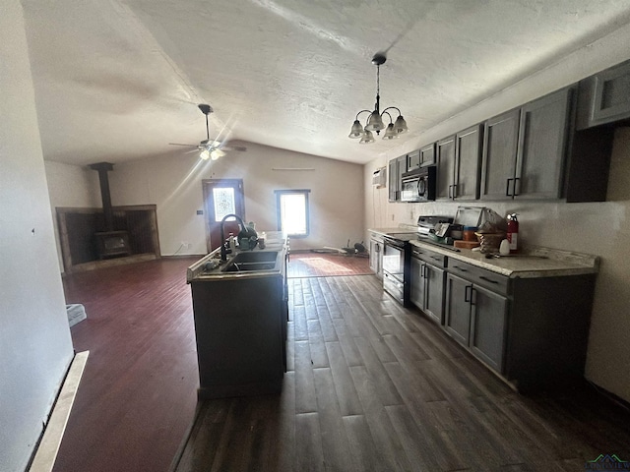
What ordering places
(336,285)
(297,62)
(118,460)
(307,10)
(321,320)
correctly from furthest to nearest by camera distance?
1. (336,285)
2. (321,320)
3. (297,62)
4. (307,10)
5. (118,460)

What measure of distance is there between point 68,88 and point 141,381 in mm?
3446

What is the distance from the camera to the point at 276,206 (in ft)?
22.4

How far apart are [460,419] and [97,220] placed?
8023mm

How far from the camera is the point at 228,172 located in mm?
6656

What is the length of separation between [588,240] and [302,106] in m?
3.25

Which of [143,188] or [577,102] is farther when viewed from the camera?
[143,188]

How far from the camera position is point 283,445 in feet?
4.66

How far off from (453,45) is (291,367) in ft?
9.02

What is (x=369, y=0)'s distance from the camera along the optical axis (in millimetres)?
1468

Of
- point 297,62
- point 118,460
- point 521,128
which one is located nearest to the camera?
point 118,460

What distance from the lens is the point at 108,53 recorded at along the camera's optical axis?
99.0 inches

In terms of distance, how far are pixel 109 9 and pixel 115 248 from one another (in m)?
5.58

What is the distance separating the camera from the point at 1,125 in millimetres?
1558

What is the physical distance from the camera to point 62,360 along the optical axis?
2.08m

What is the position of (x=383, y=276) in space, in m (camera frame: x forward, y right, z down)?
(4.00, 1.09, 0.65)

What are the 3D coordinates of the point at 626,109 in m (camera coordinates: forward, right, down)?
(1.33, 1.64, -0.66)

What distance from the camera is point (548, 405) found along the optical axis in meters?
1.66

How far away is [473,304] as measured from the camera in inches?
81.7

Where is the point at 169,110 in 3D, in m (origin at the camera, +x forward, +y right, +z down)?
(4.11, -2.37, -2.05)

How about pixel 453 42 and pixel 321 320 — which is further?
pixel 321 320

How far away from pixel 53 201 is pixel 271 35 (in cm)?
600

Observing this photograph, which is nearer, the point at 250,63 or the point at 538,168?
the point at 538,168
